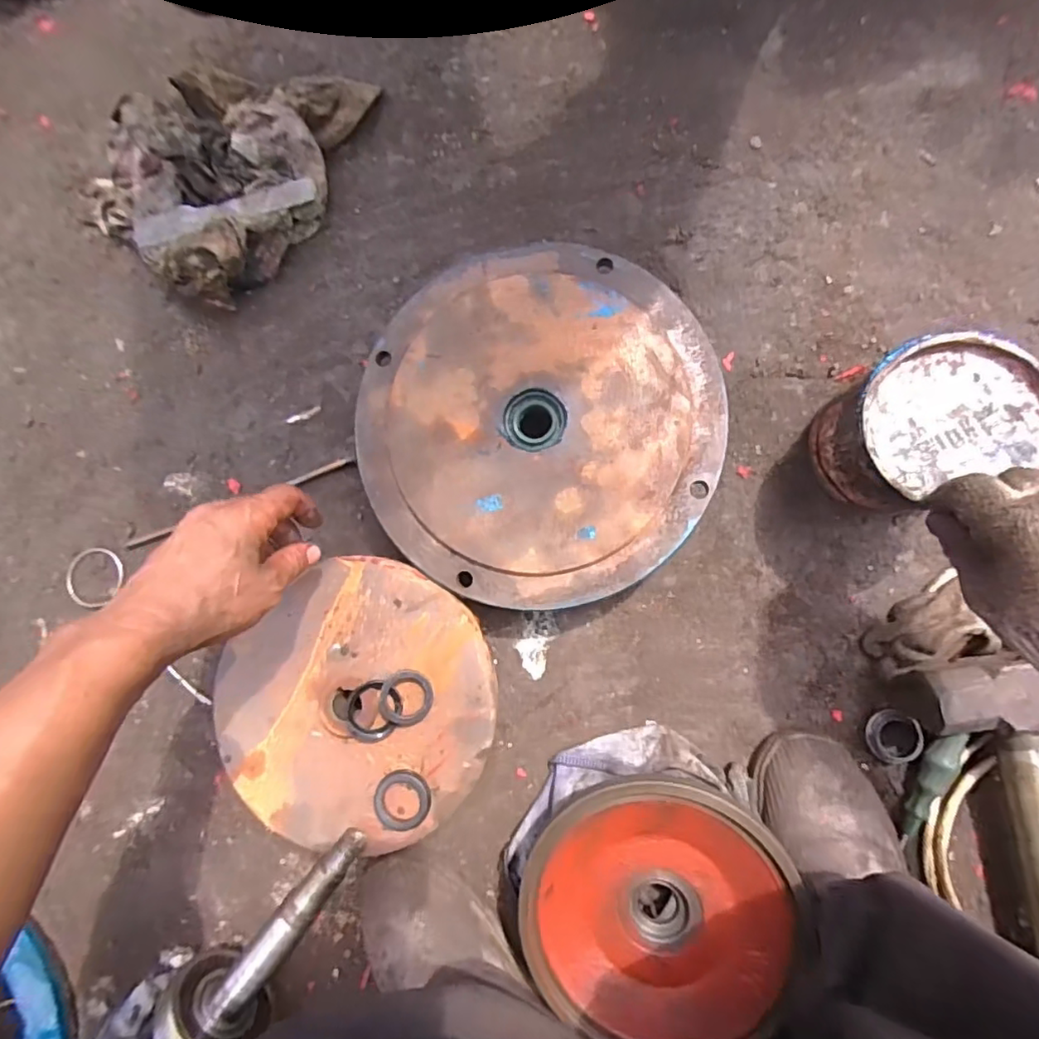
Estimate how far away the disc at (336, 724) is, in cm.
46.7
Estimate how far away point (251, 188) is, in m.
0.500
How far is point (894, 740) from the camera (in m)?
0.459
